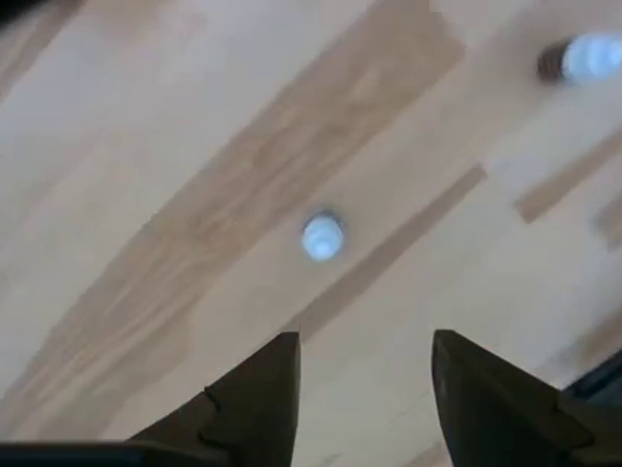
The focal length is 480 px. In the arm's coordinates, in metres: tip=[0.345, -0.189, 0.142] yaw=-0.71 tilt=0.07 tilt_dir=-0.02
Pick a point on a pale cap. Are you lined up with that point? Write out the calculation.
Pale cap: at (320, 234)
Where the gripper would land: (332, 228)
Offset right in the picture ~ -0.005 m
Offset up in the picture ~ -0.003 m
Picture right, in the arm's axes = (cos(yaw), sin(yaw)) = (cos(-0.71), sin(-0.71)) = (0.758, -0.652)
Picture up, in the arm's axes = (-sin(yaw), cos(yaw)) = (0.652, 0.758)
Move = offset right * picture right + offset up * picture up = -0.005 * (0.758, -0.652) + (-0.003) * (0.652, 0.758) = (-0.006, 0.001) m
New position = tip + move = (0.345, -0.189) + (-0.006, 0.001) = (0.339, -0.188) m
Distance to move = sqrt((-0.006)**2 + 0.001**2) = 0.006 m
Lined up (within 0.02 m)? 0.006 < 0.02, so yes
